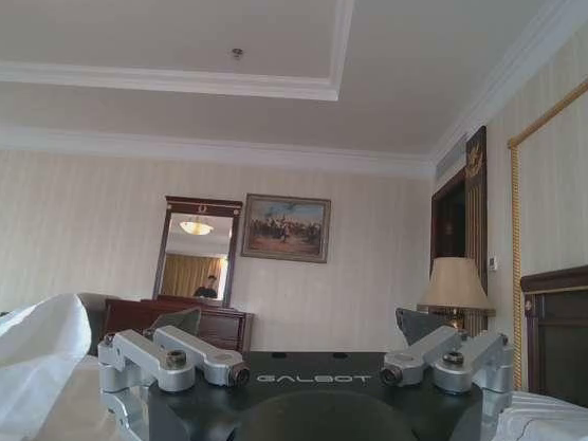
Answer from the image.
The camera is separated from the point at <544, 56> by 217 cm.
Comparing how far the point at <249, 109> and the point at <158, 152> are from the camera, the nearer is the point at <249, 109>.
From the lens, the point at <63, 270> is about 389 cm away.
